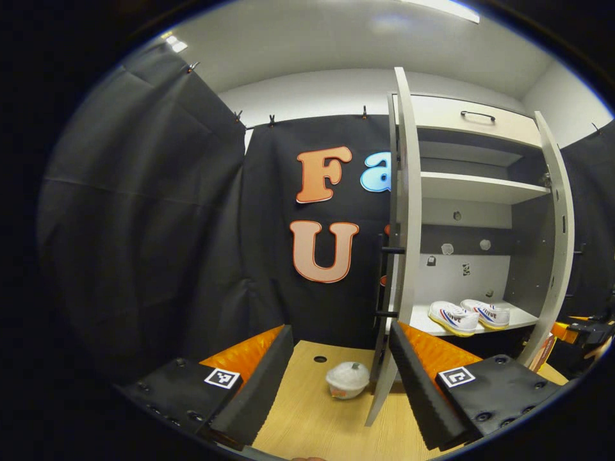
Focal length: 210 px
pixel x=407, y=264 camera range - 20.9 centimeters.
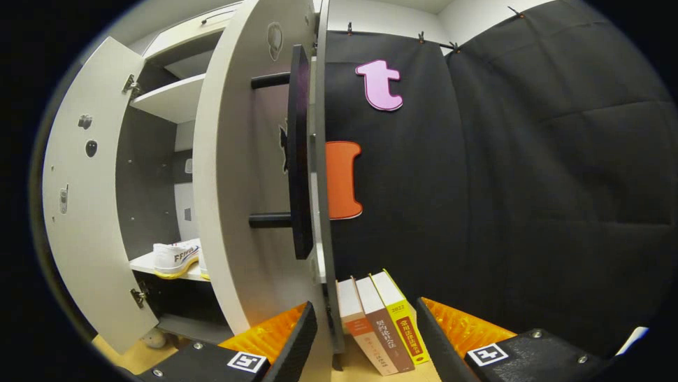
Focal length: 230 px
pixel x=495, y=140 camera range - 69.7 centimeters.
